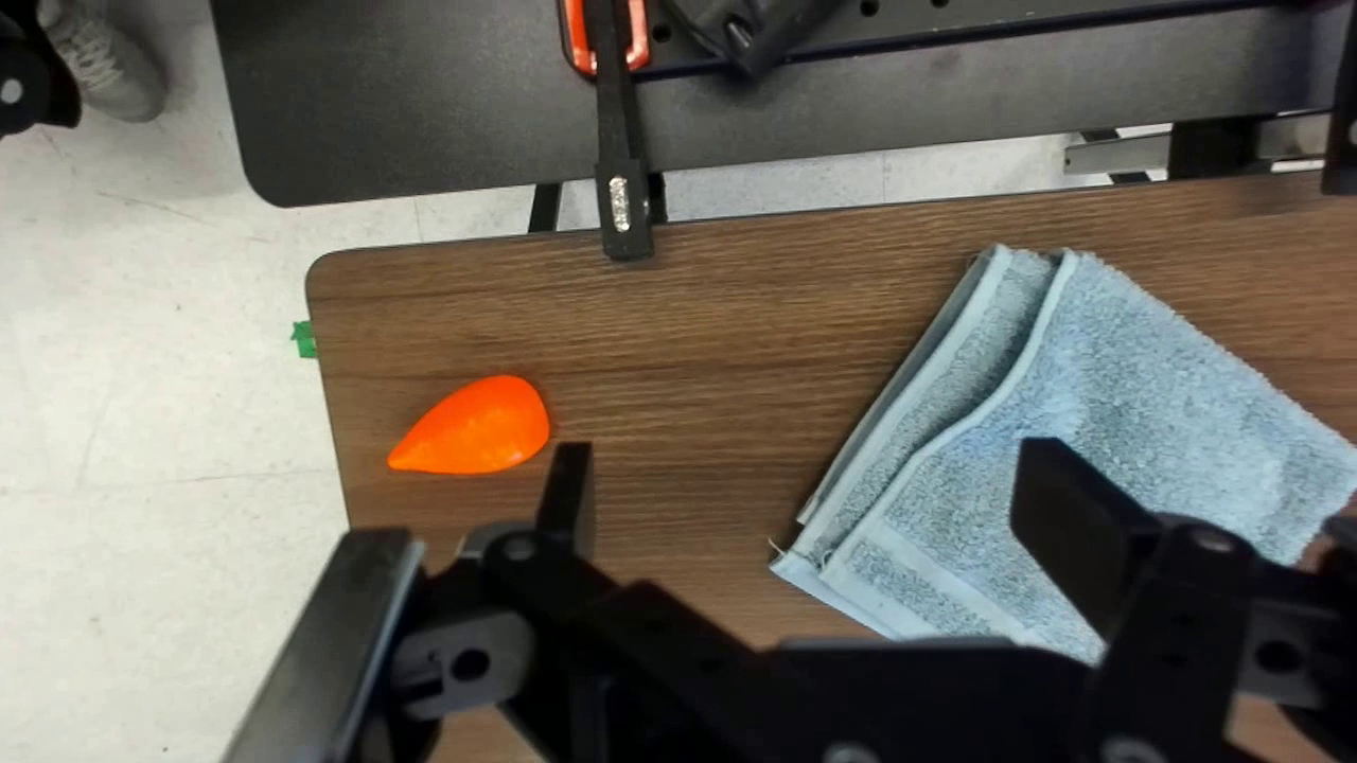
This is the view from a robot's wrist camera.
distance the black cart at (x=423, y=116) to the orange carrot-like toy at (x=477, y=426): 0.141 m
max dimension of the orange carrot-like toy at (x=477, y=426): 0.072 m
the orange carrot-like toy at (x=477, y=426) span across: 0.038 m
